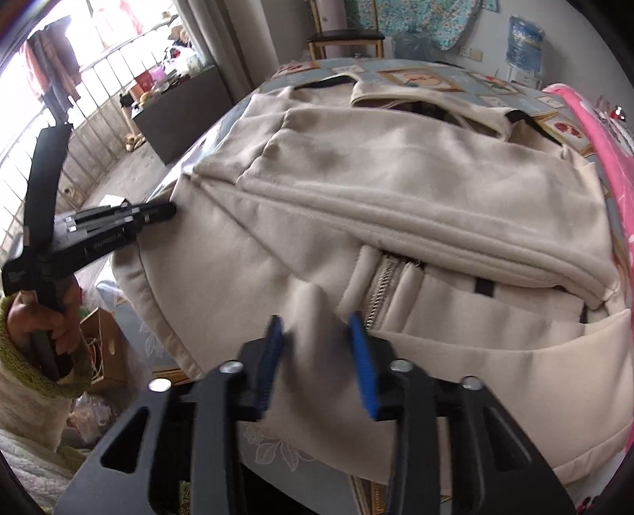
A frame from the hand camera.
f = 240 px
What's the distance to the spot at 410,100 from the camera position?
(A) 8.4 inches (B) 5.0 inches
(A)

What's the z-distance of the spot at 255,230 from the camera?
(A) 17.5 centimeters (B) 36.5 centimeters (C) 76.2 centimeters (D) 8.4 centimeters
(A)

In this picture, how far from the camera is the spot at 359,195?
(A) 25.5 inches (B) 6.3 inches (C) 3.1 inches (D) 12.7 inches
(B)

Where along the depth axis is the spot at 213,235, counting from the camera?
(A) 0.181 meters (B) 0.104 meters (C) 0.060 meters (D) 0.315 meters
(A)

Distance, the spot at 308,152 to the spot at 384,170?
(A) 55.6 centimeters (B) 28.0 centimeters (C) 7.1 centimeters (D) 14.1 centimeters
(C)

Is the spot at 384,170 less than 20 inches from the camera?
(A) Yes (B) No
(A)

